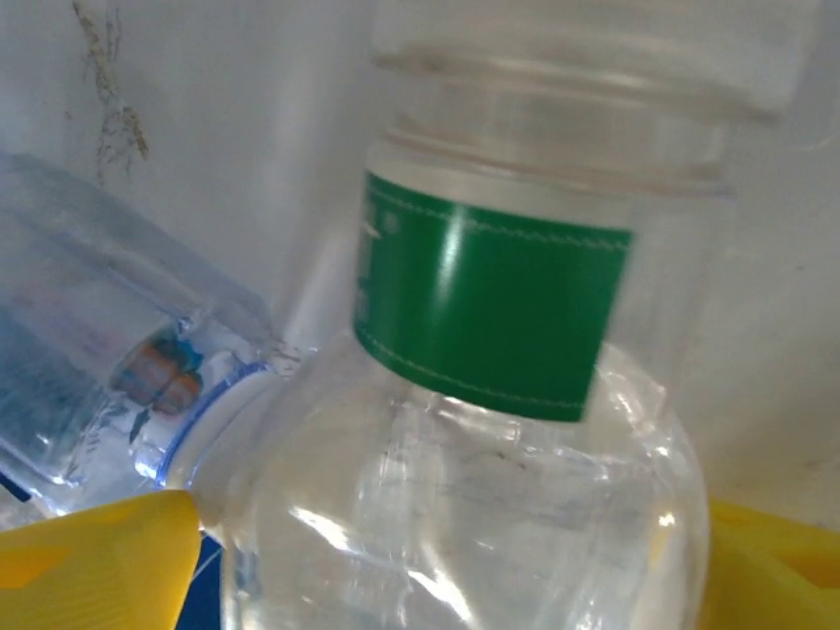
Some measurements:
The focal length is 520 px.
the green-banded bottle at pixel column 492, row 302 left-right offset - right: 9 mm
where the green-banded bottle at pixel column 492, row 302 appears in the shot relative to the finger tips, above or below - above
